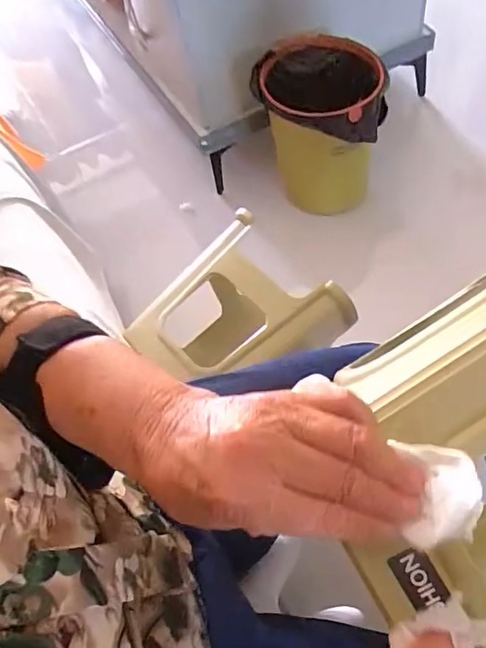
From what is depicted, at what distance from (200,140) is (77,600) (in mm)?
1215

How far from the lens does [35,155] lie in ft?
4.098

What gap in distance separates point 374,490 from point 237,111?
1301mm

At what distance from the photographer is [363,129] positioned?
109.1 centimetres

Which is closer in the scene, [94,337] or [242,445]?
[242,445]

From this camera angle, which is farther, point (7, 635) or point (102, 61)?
point (102, 61)

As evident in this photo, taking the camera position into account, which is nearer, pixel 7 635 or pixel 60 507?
pixel 7 635

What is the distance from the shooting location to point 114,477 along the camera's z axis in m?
0.376

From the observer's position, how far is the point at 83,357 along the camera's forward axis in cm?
29.9

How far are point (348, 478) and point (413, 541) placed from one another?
0.049 m

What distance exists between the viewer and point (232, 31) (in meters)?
1.201

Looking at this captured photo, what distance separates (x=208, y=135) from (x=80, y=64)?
50.01 inches

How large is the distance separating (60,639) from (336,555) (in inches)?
22.08

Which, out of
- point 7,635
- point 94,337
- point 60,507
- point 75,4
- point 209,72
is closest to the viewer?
point 7,635

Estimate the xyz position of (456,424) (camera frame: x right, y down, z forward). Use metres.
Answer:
(0.109, 0.052, 0.226)

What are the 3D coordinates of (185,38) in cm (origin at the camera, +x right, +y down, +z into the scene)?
(-9.1, -58.8, 125.2)

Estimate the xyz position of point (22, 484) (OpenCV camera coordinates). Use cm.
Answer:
(-9.3, 7.6, 23.3)

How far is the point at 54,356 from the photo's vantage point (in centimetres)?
30.0

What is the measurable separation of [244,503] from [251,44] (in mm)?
1220

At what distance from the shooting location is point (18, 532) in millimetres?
208

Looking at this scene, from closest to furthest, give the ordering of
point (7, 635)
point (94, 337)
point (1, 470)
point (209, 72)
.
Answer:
point (7, 635), point (1, 470), point (94, 337), point (209, 72)

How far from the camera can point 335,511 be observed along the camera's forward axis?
19.9 centimetres

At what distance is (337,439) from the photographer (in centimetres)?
20.1
